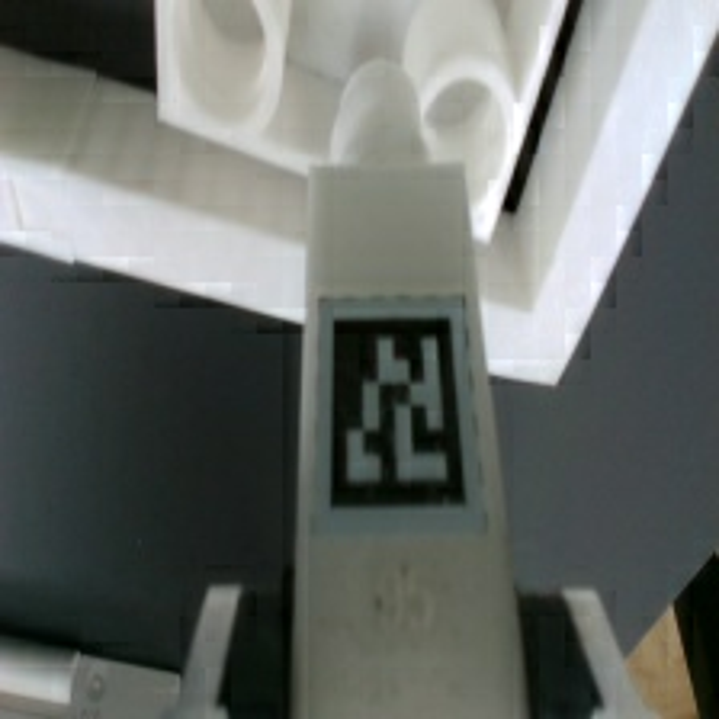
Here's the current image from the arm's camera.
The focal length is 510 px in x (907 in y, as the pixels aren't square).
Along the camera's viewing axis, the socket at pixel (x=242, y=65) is 15 centimeters out.
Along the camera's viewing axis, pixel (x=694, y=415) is 24 centimeters out.
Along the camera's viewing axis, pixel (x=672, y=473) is 26 centimeters out.
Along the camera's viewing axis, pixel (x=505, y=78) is 14 centimeters out.
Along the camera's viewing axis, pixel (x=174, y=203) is 16 centimeters out.
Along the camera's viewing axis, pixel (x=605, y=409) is 24 centimeters out.
